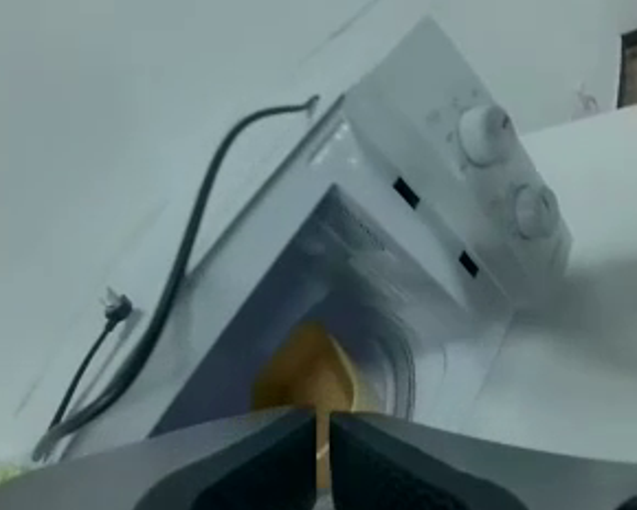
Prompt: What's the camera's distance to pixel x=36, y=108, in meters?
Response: 0.35

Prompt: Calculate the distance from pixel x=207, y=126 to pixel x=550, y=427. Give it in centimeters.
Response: 52

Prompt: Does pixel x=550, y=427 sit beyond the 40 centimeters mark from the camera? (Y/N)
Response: N

